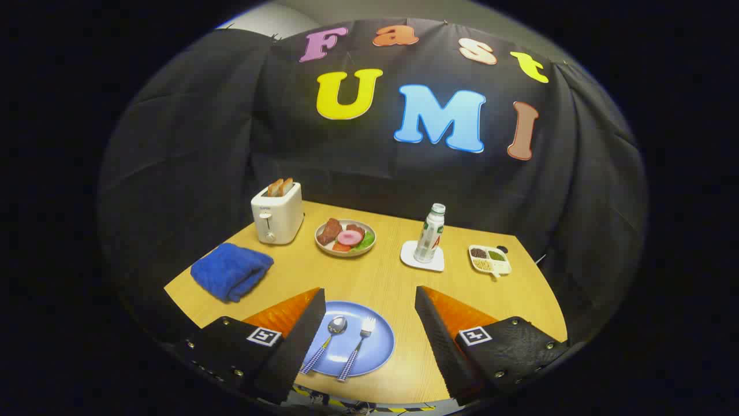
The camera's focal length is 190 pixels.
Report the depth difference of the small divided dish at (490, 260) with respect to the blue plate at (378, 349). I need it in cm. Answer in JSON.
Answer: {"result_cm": 27.6}
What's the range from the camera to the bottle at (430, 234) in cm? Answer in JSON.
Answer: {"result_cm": 50.6}
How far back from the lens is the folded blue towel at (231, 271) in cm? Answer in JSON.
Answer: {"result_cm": 33.7}
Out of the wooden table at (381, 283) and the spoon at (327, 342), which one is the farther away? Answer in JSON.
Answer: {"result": "wooden table"}
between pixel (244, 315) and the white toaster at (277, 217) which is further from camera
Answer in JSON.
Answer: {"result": "white toaster at (277, 217)"}
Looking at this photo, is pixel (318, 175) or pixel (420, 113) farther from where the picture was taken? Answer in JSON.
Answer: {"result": "pixel (318, 175)"}
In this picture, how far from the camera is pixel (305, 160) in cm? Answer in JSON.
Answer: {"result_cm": 85.5}
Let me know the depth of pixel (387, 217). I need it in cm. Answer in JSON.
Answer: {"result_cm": 86.1}
